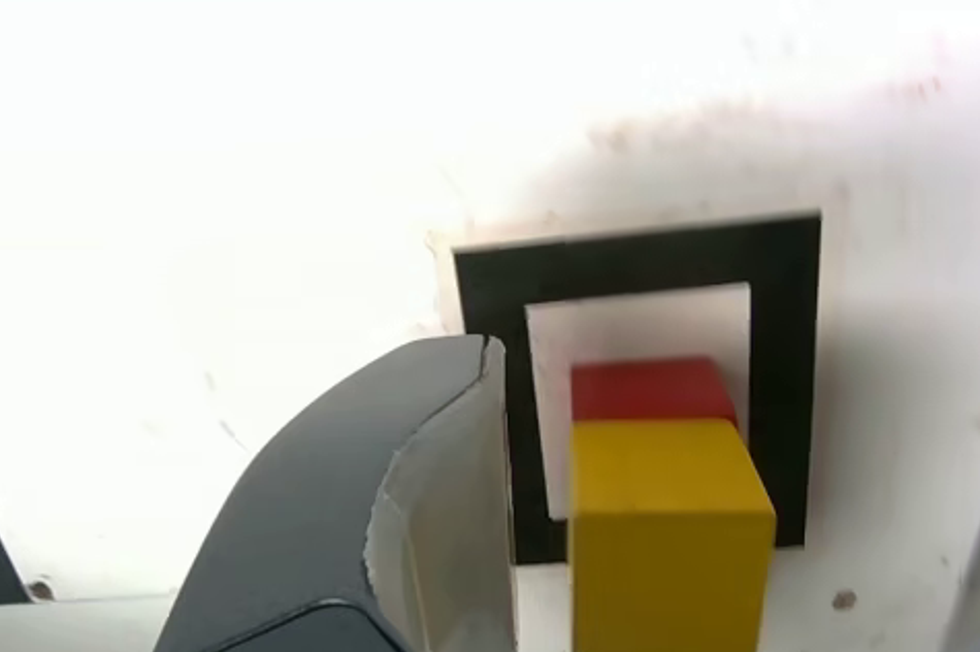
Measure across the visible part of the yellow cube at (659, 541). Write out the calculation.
Physical size ≈ 4.1 cm
Endpoints: (570, 541), (772, 541)
Size in pixels = 772 - 570 = 202 px
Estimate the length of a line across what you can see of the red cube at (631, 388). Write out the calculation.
Physical size ≈ 4.1 cm
Endpoints: (572, 388), (729, 390)
Size in pixels = √((729 - 572)² + (390 - 388)²) = 157 px
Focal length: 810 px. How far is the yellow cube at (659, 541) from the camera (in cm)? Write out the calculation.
Distance from the camera = focal length × physical size / size in pixels = 810 × 4.1 / 202 = 16.4 cm
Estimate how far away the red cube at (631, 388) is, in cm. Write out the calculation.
Distance from the camera = focal length × physical size / size in pixels = 810 × 4.1 / 157 = 21.2 cm
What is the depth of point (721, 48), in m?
0.193
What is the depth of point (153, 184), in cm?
21.6
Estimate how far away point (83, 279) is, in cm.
22.9
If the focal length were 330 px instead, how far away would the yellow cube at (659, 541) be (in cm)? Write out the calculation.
Distance from the camera = focal length × physical size / size in pixels = 330 × 4.1 / 202 = 6.7 cm
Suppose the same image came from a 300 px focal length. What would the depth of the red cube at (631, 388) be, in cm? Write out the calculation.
Distance from the camera = focal length × physical size / size in pixels = 300 × 4.1 / 157 = 7.8 cm
